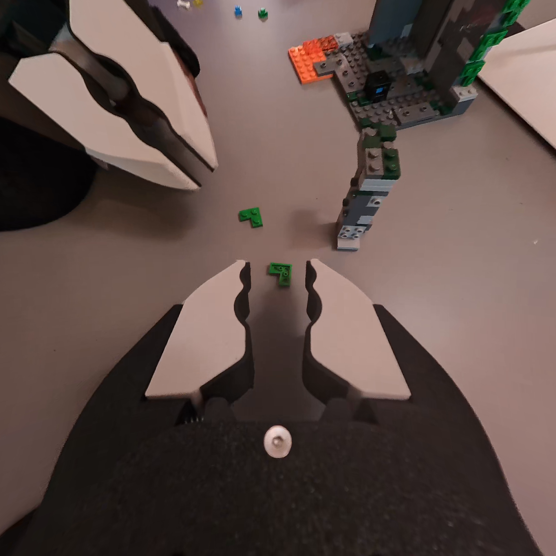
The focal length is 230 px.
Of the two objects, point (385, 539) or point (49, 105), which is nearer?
point (385, 539)

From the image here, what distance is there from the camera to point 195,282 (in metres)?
0.172

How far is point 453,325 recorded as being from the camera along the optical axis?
0.520 ft

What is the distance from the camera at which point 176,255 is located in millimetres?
179

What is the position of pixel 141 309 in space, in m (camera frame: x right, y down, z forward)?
(-0.098, 0.023, 0.167)

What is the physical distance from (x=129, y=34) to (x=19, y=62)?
5.4 cm

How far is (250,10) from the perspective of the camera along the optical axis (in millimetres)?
264

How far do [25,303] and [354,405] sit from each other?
232 mm

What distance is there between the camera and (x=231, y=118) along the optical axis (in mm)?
218

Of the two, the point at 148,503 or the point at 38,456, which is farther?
the point at 38,456

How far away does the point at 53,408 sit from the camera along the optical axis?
5.89 inches

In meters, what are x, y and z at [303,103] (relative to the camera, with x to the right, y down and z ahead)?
(0.024, -0.165, 0.221)

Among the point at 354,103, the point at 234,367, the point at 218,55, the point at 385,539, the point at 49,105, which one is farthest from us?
the point at 218,55

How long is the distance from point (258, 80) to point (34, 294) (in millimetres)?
270

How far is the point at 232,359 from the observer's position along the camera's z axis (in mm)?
72

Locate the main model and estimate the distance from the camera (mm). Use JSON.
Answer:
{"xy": [421, 75], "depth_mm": 221}

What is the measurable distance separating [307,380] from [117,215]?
0.200m

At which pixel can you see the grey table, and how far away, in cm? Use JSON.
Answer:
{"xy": [150, 240], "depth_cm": 18.3}

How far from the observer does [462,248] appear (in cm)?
17.5
